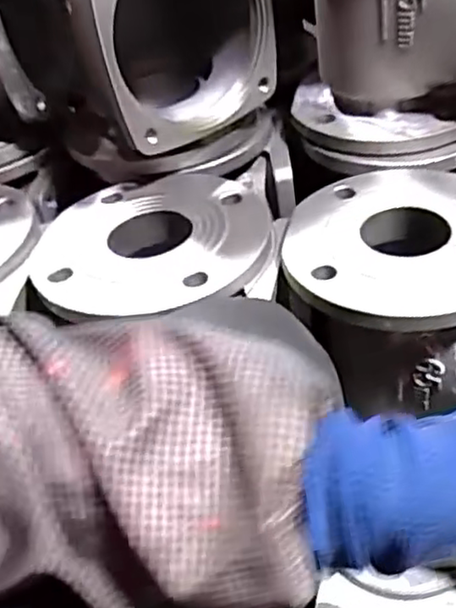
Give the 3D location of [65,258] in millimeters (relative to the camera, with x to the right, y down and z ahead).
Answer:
(-119, -33, 520)

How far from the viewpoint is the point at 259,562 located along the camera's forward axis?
21.2 centimetres

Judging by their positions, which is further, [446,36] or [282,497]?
[446,36]

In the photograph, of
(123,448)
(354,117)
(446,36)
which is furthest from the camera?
(354,117)

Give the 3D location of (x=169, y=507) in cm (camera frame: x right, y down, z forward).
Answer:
(-2.0, 7.1, 23.5)

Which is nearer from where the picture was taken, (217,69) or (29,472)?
(29,472)

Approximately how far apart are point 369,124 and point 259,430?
0.413 metres

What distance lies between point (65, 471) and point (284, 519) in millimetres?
83

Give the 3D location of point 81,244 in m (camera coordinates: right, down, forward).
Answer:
(-0.110, -0.044, 0.532)

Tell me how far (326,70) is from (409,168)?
0.163 metres

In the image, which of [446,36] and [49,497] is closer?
[49,497]

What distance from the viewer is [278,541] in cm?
20.9

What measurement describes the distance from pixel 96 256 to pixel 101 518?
29.8cm

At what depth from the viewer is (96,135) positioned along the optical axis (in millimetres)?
633

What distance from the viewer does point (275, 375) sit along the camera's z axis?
0.236m

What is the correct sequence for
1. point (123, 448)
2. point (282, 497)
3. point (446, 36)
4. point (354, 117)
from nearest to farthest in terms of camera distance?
1. point (282, 497)
2. point (123, 448)
3. point (446, 36)
4. point (354, 117)

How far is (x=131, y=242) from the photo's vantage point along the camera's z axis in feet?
1.738

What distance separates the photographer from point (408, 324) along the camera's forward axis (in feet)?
1.359

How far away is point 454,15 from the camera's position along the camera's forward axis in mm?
512

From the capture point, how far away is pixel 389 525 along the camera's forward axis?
217 millimetres

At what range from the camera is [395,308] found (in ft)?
1.365

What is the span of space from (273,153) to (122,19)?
0.168m
